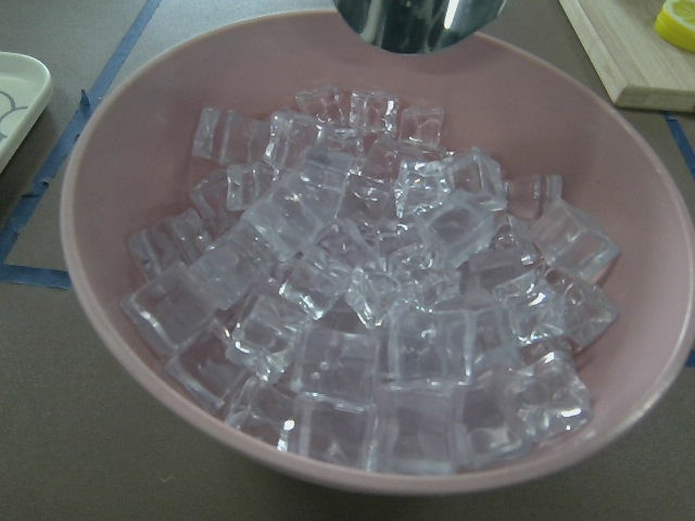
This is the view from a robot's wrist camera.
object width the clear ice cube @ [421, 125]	20 mm
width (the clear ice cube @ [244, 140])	19 mm
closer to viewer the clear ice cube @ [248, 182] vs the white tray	the clear ice cube
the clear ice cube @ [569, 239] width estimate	33 mm
